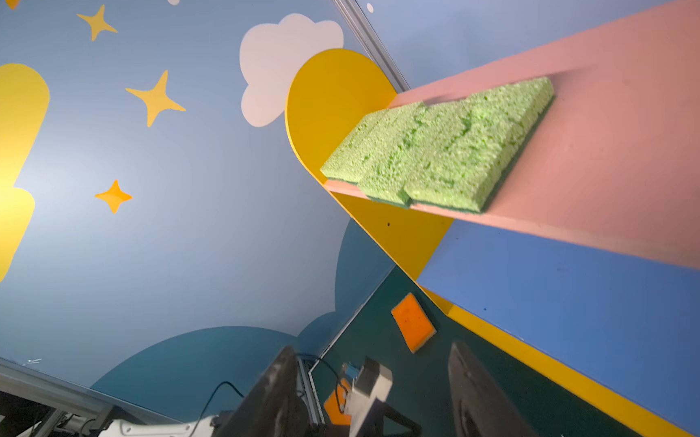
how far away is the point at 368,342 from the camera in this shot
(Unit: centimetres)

approx. 72.8 centimetres

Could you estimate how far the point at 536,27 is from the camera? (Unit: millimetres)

approx. 361 millimetres

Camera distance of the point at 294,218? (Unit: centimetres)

approx. 75.1 centimetres

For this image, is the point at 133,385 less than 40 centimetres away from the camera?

no

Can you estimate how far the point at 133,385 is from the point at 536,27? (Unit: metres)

approx. 1.079 metres

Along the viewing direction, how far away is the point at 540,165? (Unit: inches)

approx. 6.7 inches

